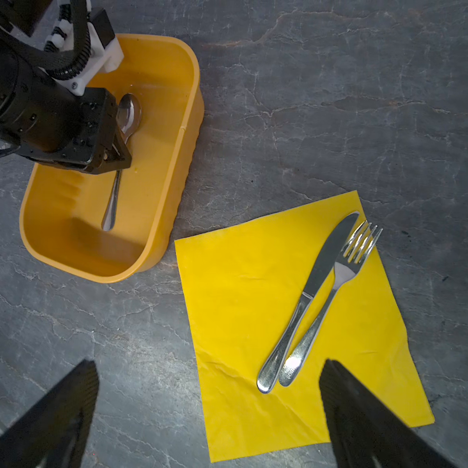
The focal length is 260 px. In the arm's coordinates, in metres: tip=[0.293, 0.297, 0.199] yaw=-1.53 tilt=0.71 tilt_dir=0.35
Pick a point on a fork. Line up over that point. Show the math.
Fork: at (358, 246)
Going straight down, the gripper lands at: (250, 315)
Error right in the picture ≈ 0.107 m
Error up in the picture ≈ 0.063 m
Picture right, in the arm's axes = (cos(yaw), sin(yaw)) = (cos(-1.53), sin(-1.53)) = (0.041, -0.999)
Picture up, in the arm's axes = (-sin(yaw), cos(yaw)) = (0.999, 0.041)
Move = error right × picture right + error up × picture up = 0.107 × (0.041, -0.999) + 0.063 × (0.999, 0.041) = (0.067, -0.104) m
Goal = tip + move = (0.293, 0.297) + (0.067, -0.104) = (0.360, 0.193) m
Length of the move = √(0.067² + (-0.104)²) = 0.124 m
Lined up before the move (within 0.02 m)? 0.124 ≥ 0.02, so no
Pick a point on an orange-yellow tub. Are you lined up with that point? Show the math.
Orange-yellow tub: at (64, 200)
Going straight down, the gripper lands at: (250, 315)
Error right in the picture ≈ -0.226 m
Error up in the picture ≈ 0.127 m
Picture right, in the arm's axes = (cos(yaw), sin(yaw)) = (cos(-1.53), sin(-1.53)) = (0.041, -0.999)
Picture up, in the arm's axes = (-sin(yaw), cos(yaw)) = (0.999, 0.041)
Move = error right × picture right + error up × picture up = -0.226 × (0.041, -0.999) + 0.127 × (0.999, 0.041) = (0.118, 0.231) m
Goal = tip + move = (0.293, 0.297) + (0.118, 0.231) = (0.411, 0.528) m
Length of the move = √(0.118² + 0.231²) = 0.259 m
Lined up (within 0.02 m)? 0.259 ≥ 0.02, so no
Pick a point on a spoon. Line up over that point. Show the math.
Spoon: at (130, 106)
Going straight down, the gripper lands at: (250, 315)
Error right in the picture ≈ -0.140 m
Error up in the picture ≈ 0.237 m
Picture right, in the arm's axes = (cos(yaw), sin(yaw)) = (cos(-1.53), sin(-1.53)) = (0.041, -0.999)
Picture up, in the arm's axes = (-sin(yaw), cos(yaw)) = (0.999, 0.041)
Move = error right × picture right + error up × picture up = -0.140 × (0.041, -0.999) + 0.237 × (0.999, 0.041) = (0.231, 0.150) m
Goal = tip + move = (0.293, 0.297) + (0.231, 0.150) = (0.524, 0.447) m
Length of the move = √(0.231² + 0.150²) = 0.275 m
Lined up before the move (within 0.02 m)? 0.275 ≥ 0.02, so no
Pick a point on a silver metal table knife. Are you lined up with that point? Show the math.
Silver metal table knife: at (335, 241)
Going straight down, the gripper lands at: (250, 315)
Error right in the picture ≈ 0.086 m
Error up in the picture ≈ 0.069 m
Picture right, in the arm's axes = (cos(yaw), sin(yaw)) = (cos(-1.53), sin(-1.53)) = (0.041, -0.999)
Picture up, in the arm's axes = (-sin(yaw), cos(yaw)) = (0.999, 0.041)
Move = error right × picture right + error up × picture up = 0.086 × (0.041, -0.999) + 0.069 × (0.999, 0.041) = (0.072, -0.083) m
Goal = tip + move = (0.293, 0.297) + (0.072, -0.083) = (0.365, 0.214) m
Length of the move = √(0.072² + (-0.083)²) = 0.110 m
Lined up (within 0.02 m)? 0.110 ≥ 0.02, so no
